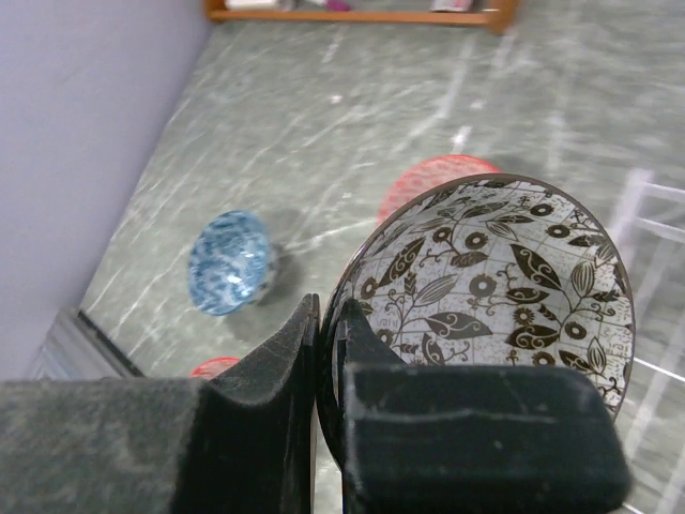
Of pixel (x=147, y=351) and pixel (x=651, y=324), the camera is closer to pixel (x=651, y=324).
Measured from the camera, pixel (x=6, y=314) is 64.2 centimetres away.
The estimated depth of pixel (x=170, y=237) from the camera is 61.3 centimetres.
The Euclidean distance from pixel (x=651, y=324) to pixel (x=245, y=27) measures 66.1 centimetres.
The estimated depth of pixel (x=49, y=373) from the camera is 67.3 centimetres.
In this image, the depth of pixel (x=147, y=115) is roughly 69.7 centimetres.
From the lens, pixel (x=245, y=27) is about 65.5 centimetres away.
